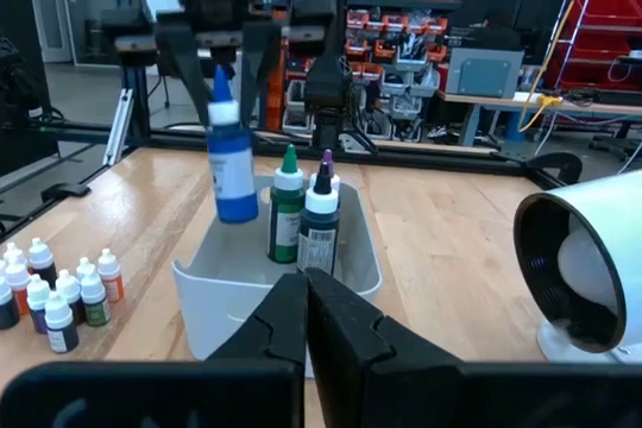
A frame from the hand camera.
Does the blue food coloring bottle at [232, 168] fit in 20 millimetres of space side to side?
Nope.
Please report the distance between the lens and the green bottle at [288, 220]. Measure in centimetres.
37.4 centimetres.
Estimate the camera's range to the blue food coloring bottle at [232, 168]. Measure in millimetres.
298 millimetres.
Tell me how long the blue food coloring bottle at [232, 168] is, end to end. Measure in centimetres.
12.0 centimetres.
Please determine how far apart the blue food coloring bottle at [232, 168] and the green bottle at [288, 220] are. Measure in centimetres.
9.9 centimetres.
